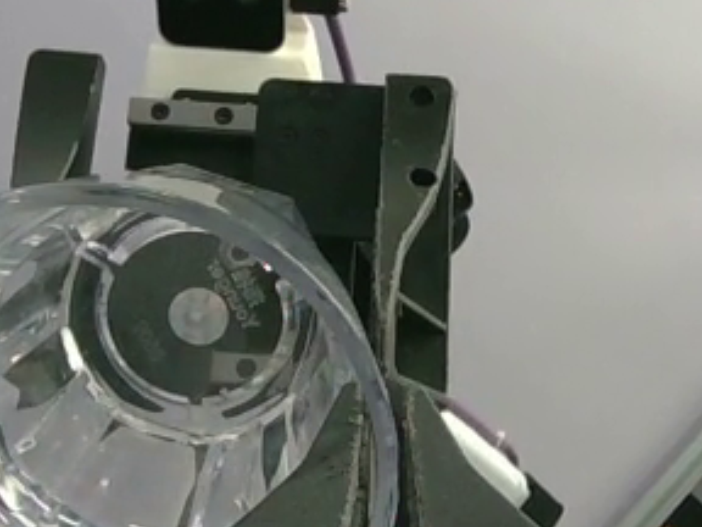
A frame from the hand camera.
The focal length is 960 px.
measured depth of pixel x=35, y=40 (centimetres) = 86.8
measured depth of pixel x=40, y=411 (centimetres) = 19.9
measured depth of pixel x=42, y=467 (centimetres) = 19.4
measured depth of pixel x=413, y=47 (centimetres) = 87.8
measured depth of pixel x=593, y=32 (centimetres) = 88.3
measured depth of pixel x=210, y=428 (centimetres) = 20.7
